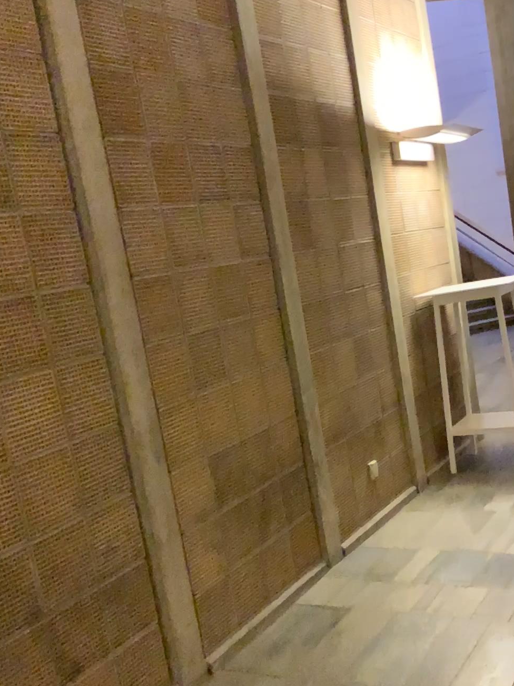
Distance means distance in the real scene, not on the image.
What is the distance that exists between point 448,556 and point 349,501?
64 cm

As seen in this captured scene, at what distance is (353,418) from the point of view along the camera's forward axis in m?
4.55

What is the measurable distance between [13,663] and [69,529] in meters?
0.45

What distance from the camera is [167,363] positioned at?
10.7 ft

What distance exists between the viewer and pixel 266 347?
3.87 m

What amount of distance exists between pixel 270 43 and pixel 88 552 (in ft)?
8.64

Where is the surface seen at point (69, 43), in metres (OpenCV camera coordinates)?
(-0.64, -1.02, 2.92)

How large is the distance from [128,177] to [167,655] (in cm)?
179

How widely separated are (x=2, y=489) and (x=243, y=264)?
5.43ft

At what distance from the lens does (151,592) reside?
3.04 metres

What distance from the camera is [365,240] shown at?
4932 mm

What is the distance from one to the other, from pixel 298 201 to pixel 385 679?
2329mm

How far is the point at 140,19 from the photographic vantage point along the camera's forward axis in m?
3.32

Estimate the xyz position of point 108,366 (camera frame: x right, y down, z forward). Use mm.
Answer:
(-525, 86, 2972)

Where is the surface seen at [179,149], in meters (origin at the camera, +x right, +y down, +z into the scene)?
(-0.31, -0.78, 3.48)

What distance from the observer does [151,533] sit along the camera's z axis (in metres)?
3.07

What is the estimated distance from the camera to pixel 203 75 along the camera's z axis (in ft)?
12.0

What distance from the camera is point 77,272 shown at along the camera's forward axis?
290 cm
